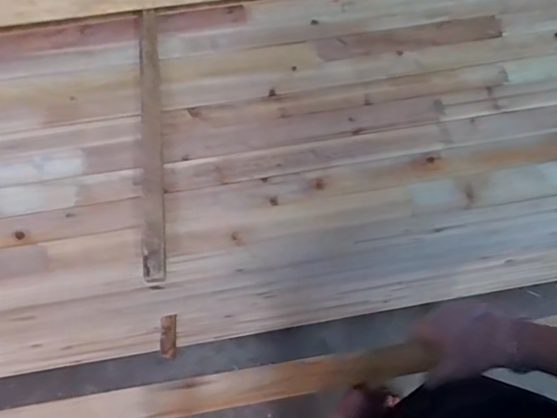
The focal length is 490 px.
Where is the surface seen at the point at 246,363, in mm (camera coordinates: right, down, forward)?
(-85, 415, 1321)

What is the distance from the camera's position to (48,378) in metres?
1.229

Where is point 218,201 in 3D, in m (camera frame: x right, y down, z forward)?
(-0.075, -0.009, 0.611)

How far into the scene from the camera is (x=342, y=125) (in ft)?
2.147

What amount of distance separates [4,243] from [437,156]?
54.5 cm

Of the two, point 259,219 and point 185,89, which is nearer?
point 259,219

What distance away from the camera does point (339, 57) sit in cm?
69.0

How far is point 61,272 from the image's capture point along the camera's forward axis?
593 mm

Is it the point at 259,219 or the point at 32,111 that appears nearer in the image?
the point at 259,219

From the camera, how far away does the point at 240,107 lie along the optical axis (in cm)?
66.8

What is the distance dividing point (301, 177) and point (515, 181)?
0.879ft

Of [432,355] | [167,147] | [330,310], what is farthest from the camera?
[330,310]

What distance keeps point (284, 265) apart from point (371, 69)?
0.300 metres

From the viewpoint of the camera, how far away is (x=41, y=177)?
2.059ft

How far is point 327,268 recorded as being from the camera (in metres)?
0.766

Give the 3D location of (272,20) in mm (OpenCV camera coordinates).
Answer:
(-9, -275, 721)

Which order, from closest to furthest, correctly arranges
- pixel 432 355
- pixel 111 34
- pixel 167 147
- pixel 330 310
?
pixel 432 355
pixel 167 147
pixel 111 34
pixel 330 310

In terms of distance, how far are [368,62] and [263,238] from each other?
0.957 feet

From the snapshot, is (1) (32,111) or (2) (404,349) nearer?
(2) (404,349)

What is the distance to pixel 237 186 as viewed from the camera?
24.38 inches

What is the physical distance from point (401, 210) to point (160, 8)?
0.449 meters

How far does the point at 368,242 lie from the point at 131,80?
1.283 feet

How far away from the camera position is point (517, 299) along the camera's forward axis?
1313mm
